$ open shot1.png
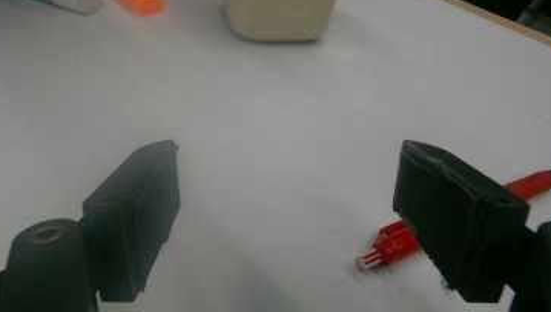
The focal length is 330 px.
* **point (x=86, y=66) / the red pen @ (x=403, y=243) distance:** 0.211 m
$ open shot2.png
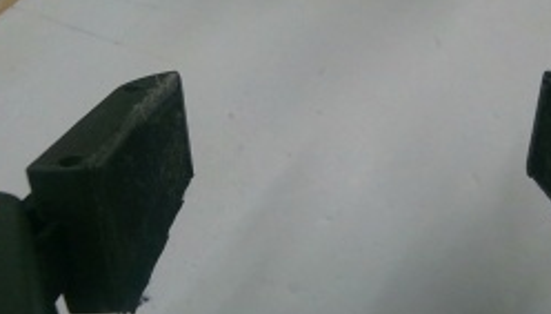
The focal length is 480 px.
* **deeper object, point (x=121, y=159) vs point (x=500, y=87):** point (x=500, y=87)
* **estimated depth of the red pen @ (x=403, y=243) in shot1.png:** 0.145 m
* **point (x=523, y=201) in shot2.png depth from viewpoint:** 0.125 m
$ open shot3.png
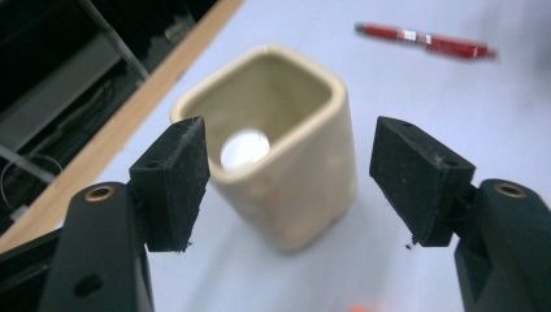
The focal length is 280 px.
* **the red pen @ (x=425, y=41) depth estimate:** 0.285 m
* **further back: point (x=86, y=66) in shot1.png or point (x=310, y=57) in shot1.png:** point (x=310, y=57) in shot1.png
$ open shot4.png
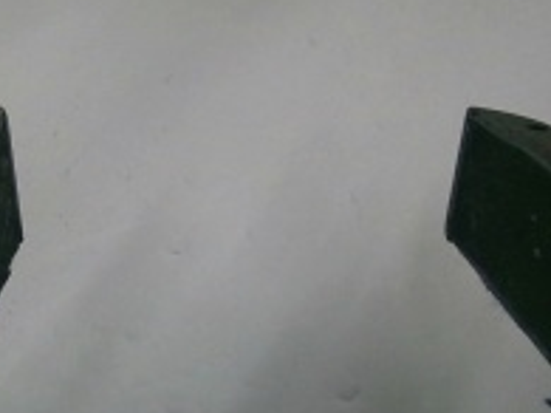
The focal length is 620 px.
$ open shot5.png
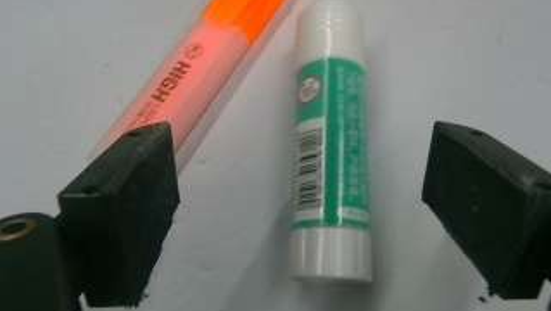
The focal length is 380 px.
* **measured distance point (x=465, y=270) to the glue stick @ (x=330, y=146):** 0.061 m
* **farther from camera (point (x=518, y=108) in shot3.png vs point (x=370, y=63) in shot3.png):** point (x=370, y=63) in shot3.png
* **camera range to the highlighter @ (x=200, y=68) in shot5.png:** 0.147 m
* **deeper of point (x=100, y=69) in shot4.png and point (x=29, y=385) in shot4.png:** point (x=100, y=69) in shot4.png
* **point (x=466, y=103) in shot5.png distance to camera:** 0.142 m
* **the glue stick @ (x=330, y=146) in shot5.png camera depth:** 0.115 m
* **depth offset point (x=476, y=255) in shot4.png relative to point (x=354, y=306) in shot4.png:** -0.028 m
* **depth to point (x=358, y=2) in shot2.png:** 0.206 m
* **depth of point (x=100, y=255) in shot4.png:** 0.157 m
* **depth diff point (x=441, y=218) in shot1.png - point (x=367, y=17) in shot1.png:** -0.247 m
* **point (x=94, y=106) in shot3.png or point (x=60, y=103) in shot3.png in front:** point (x=60, y=103) in shot3.png
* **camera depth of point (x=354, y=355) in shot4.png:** 0.128 m
